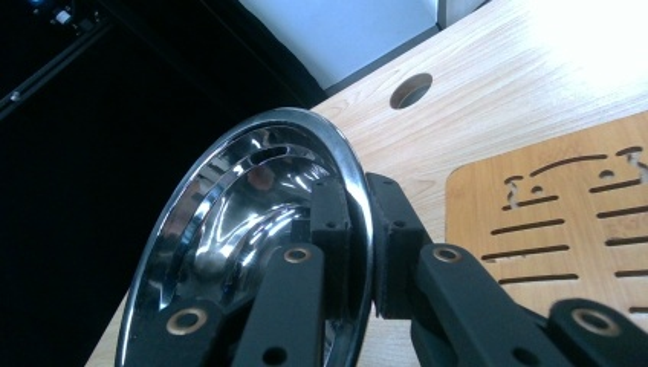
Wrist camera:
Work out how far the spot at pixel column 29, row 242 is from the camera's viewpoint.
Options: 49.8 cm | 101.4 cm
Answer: 101.4 cm
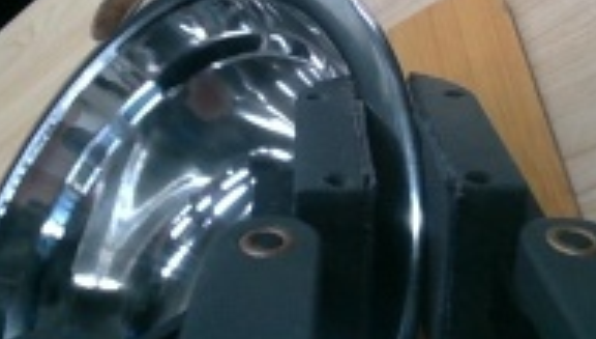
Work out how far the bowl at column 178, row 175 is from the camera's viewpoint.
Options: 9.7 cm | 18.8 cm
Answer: 18.8 cm
